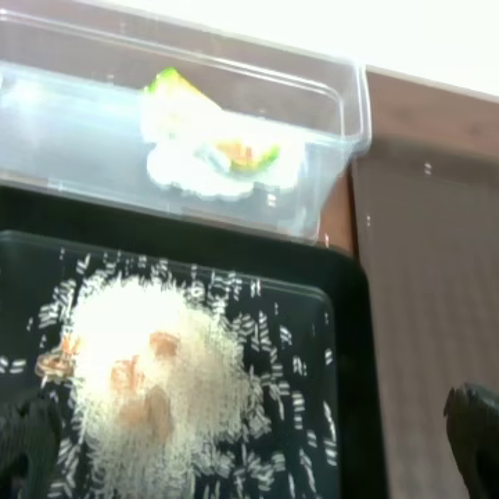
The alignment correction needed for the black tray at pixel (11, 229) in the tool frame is 0.17 m left and 0.05 m down.
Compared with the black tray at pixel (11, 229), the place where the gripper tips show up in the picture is lower.
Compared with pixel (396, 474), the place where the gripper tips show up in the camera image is higher.
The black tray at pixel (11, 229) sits 0.31 m from the camera.
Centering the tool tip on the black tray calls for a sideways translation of 0.17 m left.
